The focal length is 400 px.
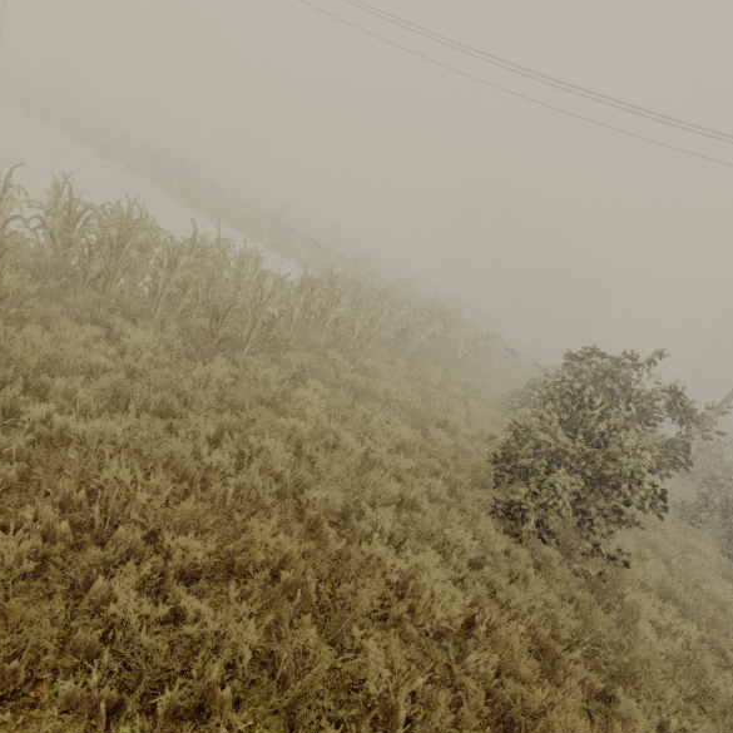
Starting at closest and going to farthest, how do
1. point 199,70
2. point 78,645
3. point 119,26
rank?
point 78,645
point 119,26
point 199,70

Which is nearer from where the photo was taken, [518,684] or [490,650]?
[518,684]

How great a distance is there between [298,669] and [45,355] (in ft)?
15.9

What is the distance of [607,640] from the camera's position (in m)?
5.08

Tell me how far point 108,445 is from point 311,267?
61.8ft

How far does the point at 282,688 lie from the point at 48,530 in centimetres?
228

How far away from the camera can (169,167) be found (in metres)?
23.8

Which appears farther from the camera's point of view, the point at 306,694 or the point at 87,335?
the point at 87,335

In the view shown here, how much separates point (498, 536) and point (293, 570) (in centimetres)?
327

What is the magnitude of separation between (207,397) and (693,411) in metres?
8.27

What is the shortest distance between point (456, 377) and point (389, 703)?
1095 cm

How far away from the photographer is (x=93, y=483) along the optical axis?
3.65 metres

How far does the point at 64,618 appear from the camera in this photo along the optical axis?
294 centimetres

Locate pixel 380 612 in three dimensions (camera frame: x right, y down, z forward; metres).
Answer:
(0.12, 2.23, 3.64)

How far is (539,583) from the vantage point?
18.4 ft

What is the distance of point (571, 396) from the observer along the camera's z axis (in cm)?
726

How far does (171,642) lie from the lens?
3.14 m

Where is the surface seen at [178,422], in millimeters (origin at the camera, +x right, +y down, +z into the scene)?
(-2438, 729, 5157)

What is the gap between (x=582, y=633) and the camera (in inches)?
205

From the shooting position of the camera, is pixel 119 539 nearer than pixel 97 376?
Yes

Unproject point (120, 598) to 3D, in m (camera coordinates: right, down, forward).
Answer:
(-1.73, 1.63, 2.78)

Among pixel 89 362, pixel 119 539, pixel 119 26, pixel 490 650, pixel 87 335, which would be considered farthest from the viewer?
pixel 119 26

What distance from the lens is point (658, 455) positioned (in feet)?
19.6
